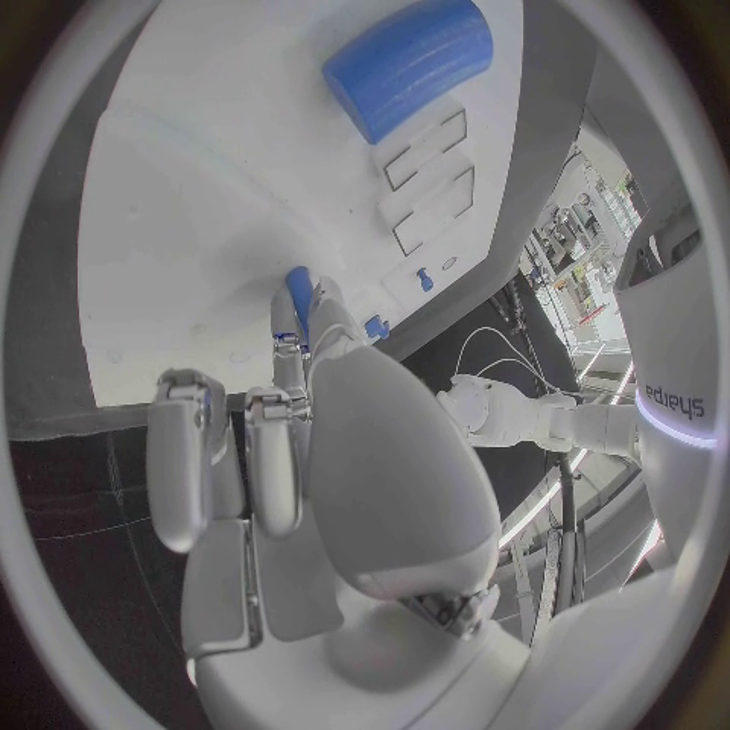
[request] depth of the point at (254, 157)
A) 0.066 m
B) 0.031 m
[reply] A)
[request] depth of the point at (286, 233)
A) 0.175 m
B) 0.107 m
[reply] B)
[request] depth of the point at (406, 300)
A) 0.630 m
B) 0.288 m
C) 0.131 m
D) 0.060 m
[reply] B)
